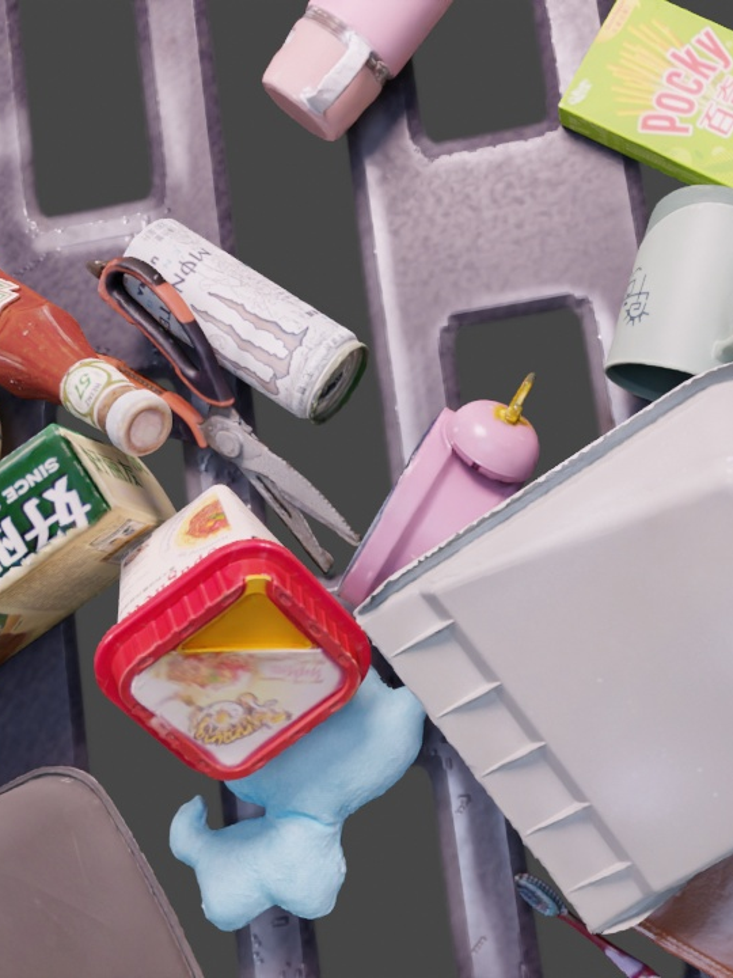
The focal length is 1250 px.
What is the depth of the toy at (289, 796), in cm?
69.5
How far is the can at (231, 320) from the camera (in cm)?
72.9
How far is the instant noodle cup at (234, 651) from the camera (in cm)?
66.5
